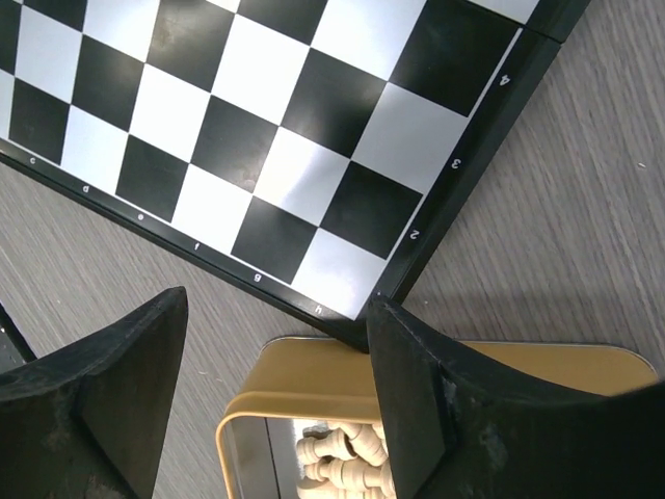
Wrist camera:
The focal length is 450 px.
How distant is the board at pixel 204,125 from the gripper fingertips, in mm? about 86 mm
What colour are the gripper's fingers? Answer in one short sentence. The gripper's fingers are black.
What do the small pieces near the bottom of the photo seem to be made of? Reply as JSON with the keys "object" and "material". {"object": "small pieces", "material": "wood"}
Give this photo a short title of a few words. Gripper above a chessboard corner
